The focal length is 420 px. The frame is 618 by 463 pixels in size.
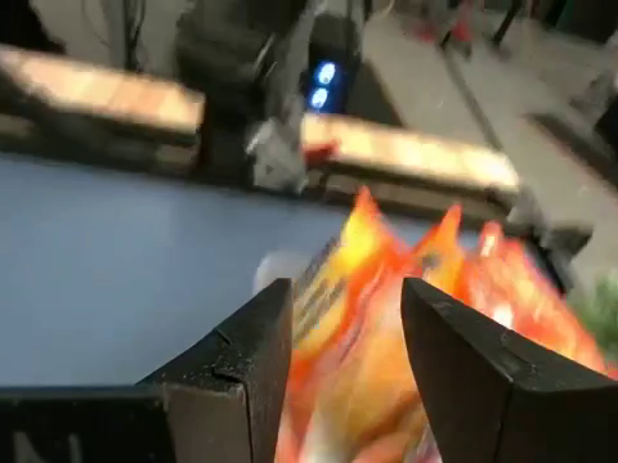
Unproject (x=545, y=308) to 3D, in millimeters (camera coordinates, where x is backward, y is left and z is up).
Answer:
(-235, -135, -44)

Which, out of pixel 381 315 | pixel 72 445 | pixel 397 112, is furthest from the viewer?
pixel 397 112

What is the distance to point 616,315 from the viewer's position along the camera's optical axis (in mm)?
256

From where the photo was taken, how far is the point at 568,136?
9.210 ft

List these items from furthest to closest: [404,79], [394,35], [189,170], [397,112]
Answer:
[394,35]
[404,79]
[397,112]
[189,170]

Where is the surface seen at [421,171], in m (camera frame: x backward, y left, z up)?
(-0.499, -0.135, 0.072)

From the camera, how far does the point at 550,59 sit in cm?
389.0

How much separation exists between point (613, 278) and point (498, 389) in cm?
27.9

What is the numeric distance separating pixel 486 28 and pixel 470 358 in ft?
15.401

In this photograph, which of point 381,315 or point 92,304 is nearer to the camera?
point 381,315

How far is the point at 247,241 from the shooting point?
38.2cm

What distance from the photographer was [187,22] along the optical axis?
12.93 inches

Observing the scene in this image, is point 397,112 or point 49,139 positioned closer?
point 49,139

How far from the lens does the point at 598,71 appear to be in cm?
395.9

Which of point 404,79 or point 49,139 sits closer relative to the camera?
point 49,139

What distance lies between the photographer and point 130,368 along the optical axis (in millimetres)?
278

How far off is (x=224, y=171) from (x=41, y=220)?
6.35 inches

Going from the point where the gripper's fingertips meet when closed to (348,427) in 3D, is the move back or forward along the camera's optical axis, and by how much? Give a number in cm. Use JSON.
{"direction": "forward", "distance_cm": 11.7}

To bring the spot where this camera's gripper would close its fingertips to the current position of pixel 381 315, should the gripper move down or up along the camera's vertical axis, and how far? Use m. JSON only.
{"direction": "down", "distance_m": 0.027}

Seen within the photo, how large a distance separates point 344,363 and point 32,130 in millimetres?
359

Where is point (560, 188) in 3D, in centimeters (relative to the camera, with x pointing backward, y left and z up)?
(-227.6, -139.5, 23.9)

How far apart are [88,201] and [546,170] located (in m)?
2.575

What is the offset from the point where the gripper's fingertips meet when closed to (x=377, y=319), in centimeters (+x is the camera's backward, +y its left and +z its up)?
(-11.5, -2.4, -2.9)

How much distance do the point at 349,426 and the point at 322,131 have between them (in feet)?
1.282

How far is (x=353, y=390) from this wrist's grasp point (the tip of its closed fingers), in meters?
0.143

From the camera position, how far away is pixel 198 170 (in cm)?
41.2

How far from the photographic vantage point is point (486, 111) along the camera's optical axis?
9.051 ft
